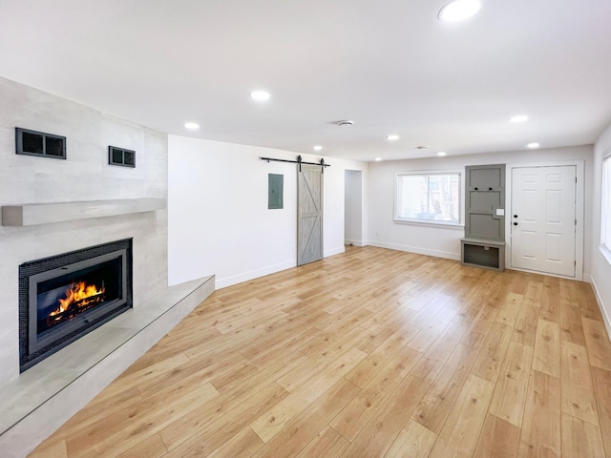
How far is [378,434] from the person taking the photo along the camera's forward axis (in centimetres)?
183

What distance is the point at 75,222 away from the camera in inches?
98.7

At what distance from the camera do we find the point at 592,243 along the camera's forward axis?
4.70 metres

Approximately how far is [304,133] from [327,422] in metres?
3.21

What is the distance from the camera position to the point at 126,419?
1.96 m

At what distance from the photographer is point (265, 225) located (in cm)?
528

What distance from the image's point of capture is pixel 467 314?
366 cm

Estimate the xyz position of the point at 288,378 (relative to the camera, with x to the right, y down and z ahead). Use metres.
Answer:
(-0.14, 1.26, 2.40)

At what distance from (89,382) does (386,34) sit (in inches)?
118

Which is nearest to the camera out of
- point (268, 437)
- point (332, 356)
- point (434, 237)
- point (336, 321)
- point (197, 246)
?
point (268, 437)

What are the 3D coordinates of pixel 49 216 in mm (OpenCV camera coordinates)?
(-1778, -89, 1970)

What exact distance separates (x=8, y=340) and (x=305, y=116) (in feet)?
9.82

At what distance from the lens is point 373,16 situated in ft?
4.15

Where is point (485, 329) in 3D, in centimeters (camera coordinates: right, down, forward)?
(206, 115, 325)

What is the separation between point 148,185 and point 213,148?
1.22 metres

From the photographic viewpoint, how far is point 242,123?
3.27 m

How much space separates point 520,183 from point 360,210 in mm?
3594

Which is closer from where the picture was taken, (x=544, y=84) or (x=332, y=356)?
(x=544, y=84)

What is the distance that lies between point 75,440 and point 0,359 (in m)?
0.76

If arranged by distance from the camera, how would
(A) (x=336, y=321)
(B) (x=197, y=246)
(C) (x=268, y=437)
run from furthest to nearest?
(B) (x=197, y=246), (A) (x=336, y=321), (C) (x=268, y=437)

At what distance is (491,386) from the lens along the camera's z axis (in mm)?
2287

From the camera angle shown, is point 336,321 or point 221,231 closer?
point 336,321

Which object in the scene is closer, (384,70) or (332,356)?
(384,70)
